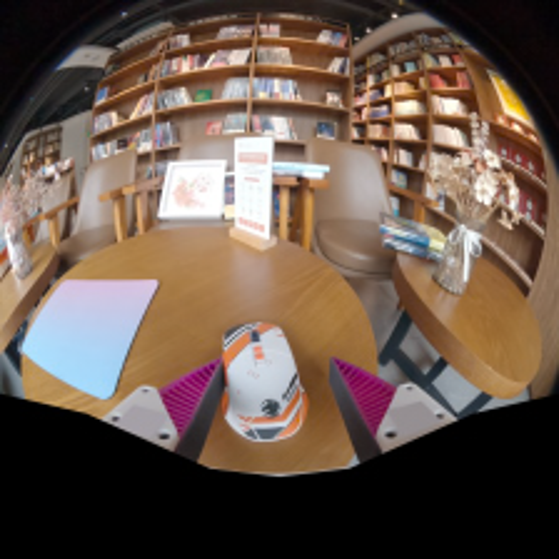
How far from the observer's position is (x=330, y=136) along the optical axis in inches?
63.81

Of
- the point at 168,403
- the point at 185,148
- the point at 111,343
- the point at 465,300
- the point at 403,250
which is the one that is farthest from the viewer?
the point at 185,148

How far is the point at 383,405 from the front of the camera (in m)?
0.082

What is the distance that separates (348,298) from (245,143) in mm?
329

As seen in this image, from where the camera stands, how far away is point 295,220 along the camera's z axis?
0.977 metres

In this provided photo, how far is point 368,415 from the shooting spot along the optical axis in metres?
0.078

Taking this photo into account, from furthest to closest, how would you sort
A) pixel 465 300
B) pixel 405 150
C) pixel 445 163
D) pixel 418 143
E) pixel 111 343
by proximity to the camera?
pixel 405 150
pixel 418 143
pixel 465 300
pixel 445 163
pixel 111 343

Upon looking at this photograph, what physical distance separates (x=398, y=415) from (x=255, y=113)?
2.160 m

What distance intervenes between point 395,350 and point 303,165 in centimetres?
73.3

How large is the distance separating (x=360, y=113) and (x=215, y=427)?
4.246 meters

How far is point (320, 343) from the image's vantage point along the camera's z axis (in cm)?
23.5

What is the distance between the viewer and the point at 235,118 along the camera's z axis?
139.7 cm

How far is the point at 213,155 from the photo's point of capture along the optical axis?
883mm

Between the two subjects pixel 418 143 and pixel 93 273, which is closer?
pixel 93 273

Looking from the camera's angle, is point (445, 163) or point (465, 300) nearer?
point (445, 163)

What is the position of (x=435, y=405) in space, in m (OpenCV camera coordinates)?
(0.073, 0.059, 0.067)

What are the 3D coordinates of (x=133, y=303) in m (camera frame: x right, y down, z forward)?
(-0.208, 0.035, 0.258)

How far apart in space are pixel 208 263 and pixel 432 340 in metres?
0.405

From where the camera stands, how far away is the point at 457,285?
316 millimetres

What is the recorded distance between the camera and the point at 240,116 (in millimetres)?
1393

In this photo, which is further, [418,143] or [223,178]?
[418,143]

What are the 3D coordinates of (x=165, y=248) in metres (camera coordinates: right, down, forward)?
(-0.236, -0.063, 0.407)

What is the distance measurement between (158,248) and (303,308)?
1.067 ft
